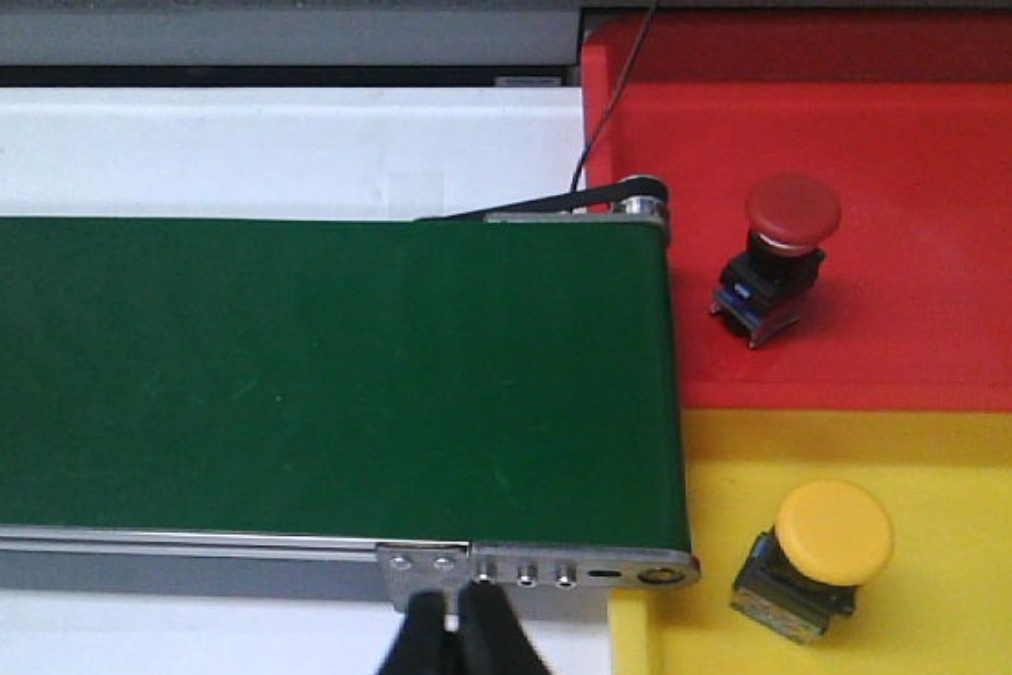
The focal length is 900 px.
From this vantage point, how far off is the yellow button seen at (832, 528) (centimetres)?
30.3
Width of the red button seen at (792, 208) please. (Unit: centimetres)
3.7
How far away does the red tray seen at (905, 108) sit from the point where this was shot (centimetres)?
50.4
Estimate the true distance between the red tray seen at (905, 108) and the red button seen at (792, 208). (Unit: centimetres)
19.4
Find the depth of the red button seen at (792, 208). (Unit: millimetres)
371
